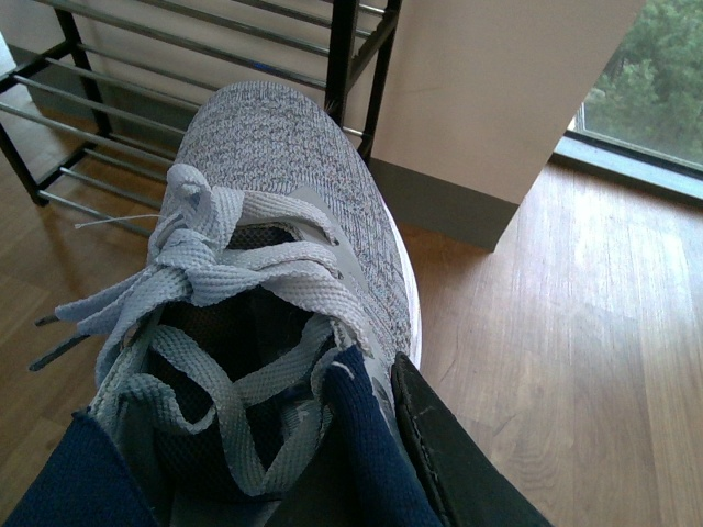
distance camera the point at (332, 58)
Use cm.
38.9
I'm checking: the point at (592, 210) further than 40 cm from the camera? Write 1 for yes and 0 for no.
1
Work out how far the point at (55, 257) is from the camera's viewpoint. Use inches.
28.6
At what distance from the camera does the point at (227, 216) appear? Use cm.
10.0
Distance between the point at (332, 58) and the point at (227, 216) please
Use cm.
33.8
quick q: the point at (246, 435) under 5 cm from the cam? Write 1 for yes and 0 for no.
0
